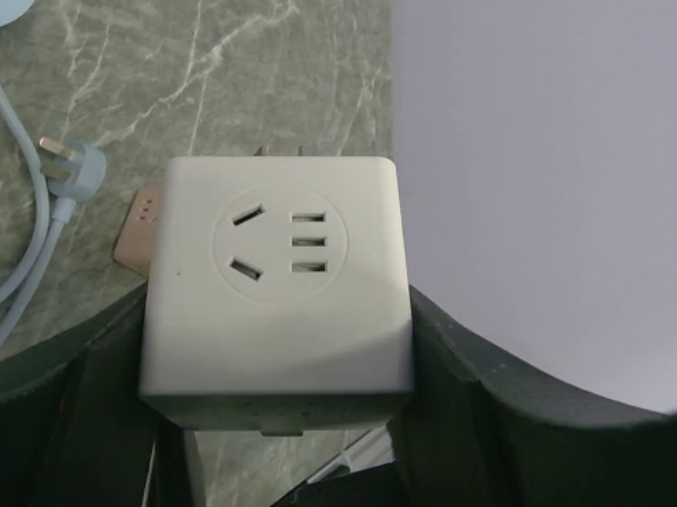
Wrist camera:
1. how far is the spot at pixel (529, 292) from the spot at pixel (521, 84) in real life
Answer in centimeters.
27.4 cm
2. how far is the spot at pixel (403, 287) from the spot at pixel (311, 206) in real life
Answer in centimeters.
2.8 cm
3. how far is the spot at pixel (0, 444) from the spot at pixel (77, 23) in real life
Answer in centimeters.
34.9 cm
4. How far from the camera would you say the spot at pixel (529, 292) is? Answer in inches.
28.5 in
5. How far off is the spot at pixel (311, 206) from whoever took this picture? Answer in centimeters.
12.5 cm
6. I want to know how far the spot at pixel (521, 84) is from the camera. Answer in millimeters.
707 mm
